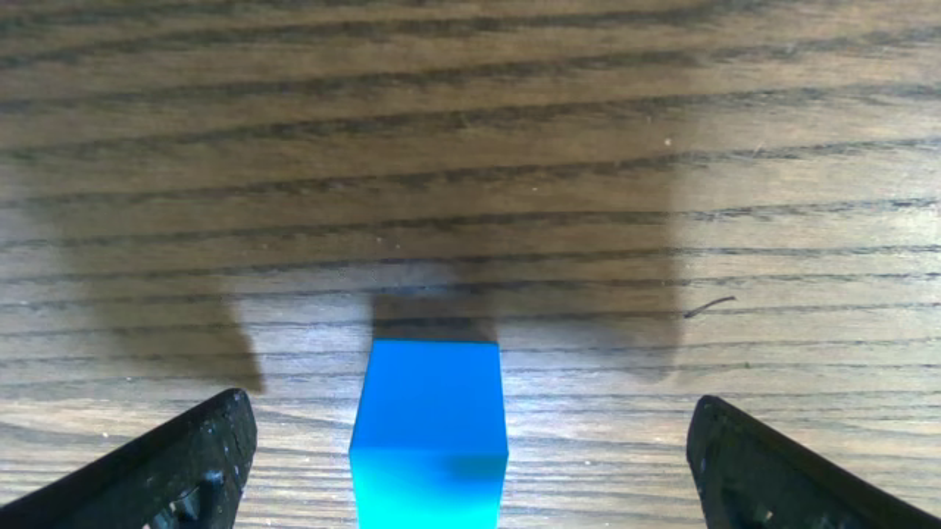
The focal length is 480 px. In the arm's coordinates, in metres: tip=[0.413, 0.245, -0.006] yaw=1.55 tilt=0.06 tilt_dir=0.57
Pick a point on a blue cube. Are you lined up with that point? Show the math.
Blue cube: at (430, 450)
Where the gripper would land: (470, 417)
Offset right in the image ≈ -0.007 m
Offset up in the image ≈ 0.014 m, after correcting for the viewing angle (in raw pixels, the point is below the landing spot)
Image right, in the arm's axes = (cos(yaw), sin(yaw)) = (cos(1.55), sin(1.55)) = (0.021, 1.000)
Image up, in the arm's axes = (-sin(yaw), cos(yaw)) = (-1.000, 0.021)
Move = offset right × image right + offset up × image up = -0.007 × (0.021, 1.000) + 0.014 × (-1.000, 0.021) = (-0.014, -0.007) m
Goal = tip + move = (0.413, 0.245) + (-0.014, -0.007) = (0.399, 0.238) m
Distance to move = √((-0.014)² + (-0.007)²) = 0.016 m
Lined up (within 0.02 m)? 0.016 < 0.02, so yes
